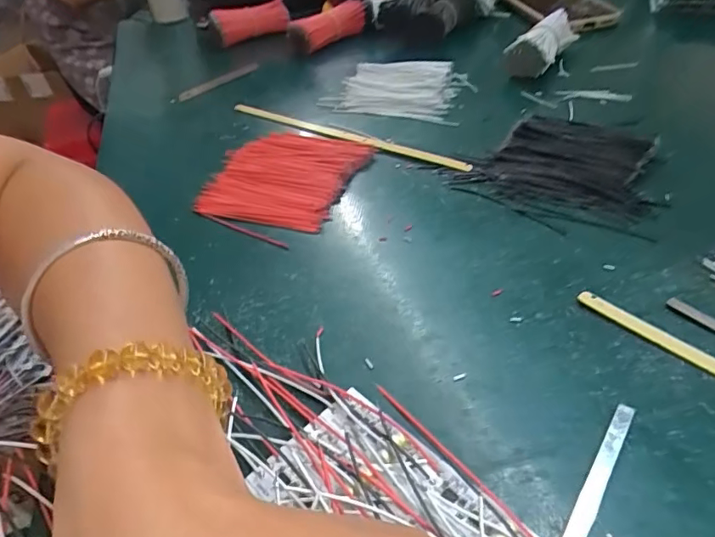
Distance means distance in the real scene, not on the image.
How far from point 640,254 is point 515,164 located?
9.3 centimetres

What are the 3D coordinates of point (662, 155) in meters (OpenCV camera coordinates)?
(0.181, -0.067, 0.308)

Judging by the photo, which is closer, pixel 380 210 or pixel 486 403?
pixel 486 403

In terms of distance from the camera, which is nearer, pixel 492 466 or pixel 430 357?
pixel 492 466

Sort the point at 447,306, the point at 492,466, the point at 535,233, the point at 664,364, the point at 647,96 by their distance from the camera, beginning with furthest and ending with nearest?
the point at 647,96
the point at 535,233
the point at 447,306
the point at 664,364
the point at 492,466

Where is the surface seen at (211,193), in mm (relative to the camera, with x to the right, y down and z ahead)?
(-97, -50, 343)

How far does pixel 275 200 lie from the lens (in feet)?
1.072

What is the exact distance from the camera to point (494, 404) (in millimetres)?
201

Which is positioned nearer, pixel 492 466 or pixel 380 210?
pixel 492 466

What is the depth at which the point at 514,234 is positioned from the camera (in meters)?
0.276

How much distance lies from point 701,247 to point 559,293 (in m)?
0.080

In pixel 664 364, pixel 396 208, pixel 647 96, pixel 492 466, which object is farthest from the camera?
pixel 647 96

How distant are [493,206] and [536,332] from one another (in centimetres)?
9.4

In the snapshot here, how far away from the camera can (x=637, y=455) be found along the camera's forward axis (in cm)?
18.2

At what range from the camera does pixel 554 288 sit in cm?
24.4

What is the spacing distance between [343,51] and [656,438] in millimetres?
402

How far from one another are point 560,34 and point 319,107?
0.198 meters

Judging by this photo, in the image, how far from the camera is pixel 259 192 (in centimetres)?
33.8

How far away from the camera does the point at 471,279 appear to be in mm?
253

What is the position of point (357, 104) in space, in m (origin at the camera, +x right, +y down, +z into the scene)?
(0.000, -0.131, 0.414)

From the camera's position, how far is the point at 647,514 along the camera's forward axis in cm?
16.7

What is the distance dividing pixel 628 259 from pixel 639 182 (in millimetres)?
61

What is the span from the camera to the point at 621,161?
11.77 inches
